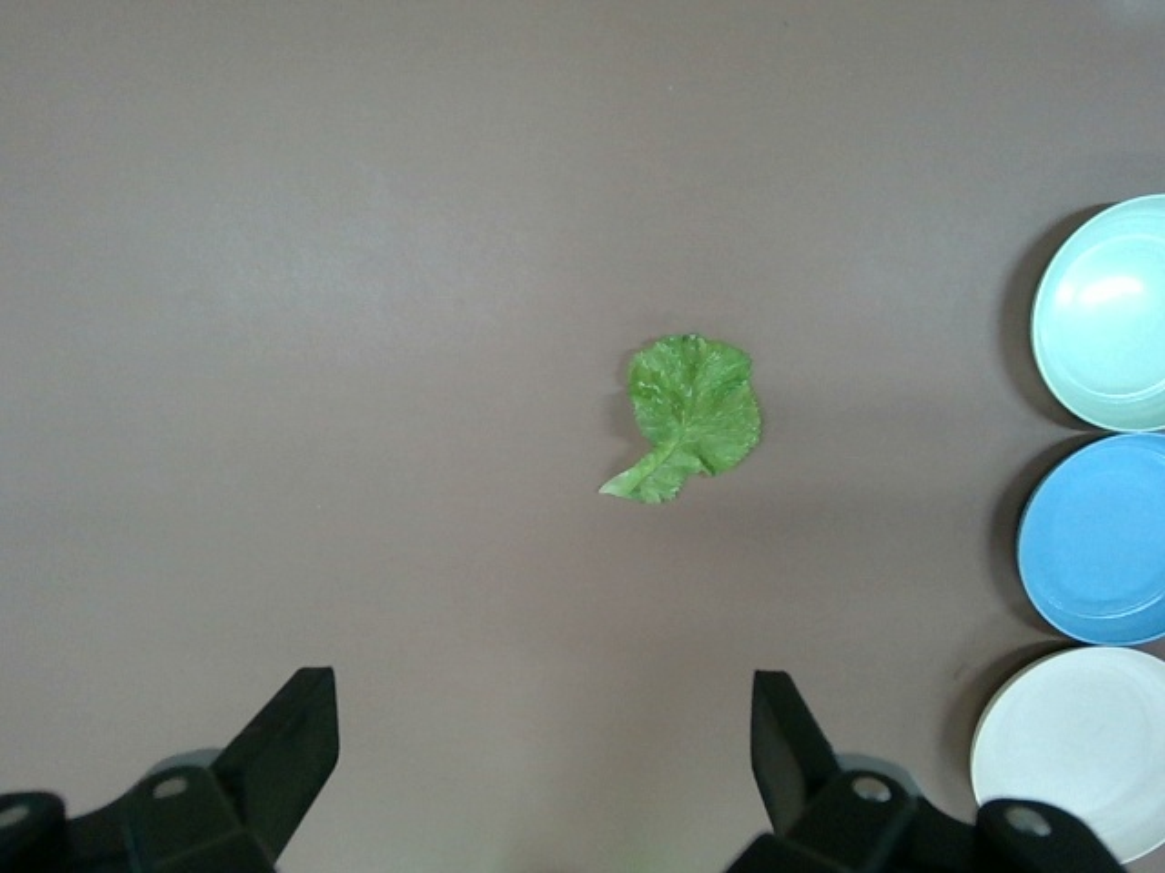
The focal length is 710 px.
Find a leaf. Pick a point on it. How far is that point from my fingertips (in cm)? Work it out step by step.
Where the fingertips would meet: at (544, 710), depth ≈ 16.4 cm
Leaf: at (698, 413), depth ≈ 60.9 cm
Ahead = object depth - fingertip depth = 60.9 - 16.4 = 44.5 cm
Right of the fingertips ≈ 10.5 cm
Down from the fingertips ≈ -8.9 cm
Total distance = √(ahead² + right² + down²) = √(44.5² + 10.5² + (-8.9)²) = 46.6 cm
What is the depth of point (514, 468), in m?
0.63
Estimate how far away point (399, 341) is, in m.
0.61
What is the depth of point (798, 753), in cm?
11.6
